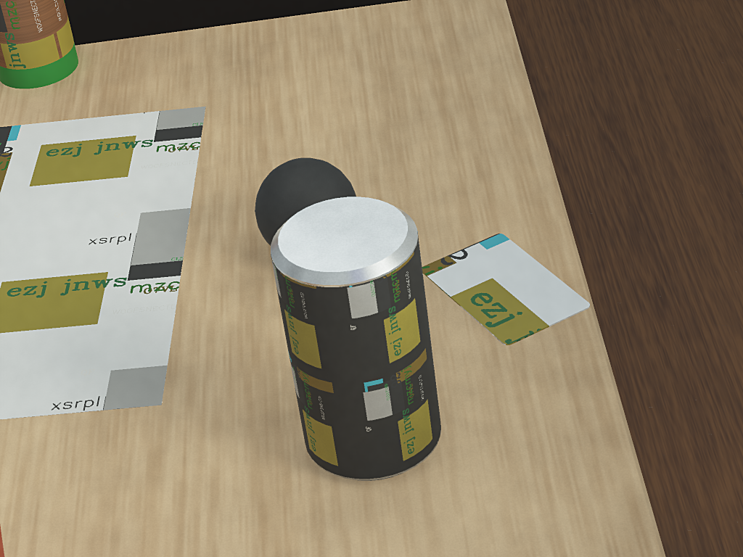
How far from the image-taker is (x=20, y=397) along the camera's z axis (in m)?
0.902

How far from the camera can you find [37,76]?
1166 mm

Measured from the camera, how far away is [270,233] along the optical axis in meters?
0.946

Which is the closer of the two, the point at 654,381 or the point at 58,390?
the point at 58,390

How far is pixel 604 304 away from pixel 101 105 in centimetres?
110.1

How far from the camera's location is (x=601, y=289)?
2.156 metres

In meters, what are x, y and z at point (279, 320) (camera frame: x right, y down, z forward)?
(-0.049, 0.023, 0.930)

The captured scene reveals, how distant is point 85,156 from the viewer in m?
1.090

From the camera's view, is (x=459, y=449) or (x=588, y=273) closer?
(x=459, y=449)

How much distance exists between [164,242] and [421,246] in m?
0.150

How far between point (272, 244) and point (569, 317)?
0.197 m

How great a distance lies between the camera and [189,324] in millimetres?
936

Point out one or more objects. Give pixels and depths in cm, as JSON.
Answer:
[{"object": "card", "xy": [504, 289], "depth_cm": 92.8}]

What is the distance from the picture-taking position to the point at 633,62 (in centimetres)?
259.5

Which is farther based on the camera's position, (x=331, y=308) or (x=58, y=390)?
(x=58, y=390)

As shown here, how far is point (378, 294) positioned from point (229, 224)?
0.271 m

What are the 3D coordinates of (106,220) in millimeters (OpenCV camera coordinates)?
(-156, -34, 1028)

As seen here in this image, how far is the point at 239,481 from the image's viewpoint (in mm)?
830
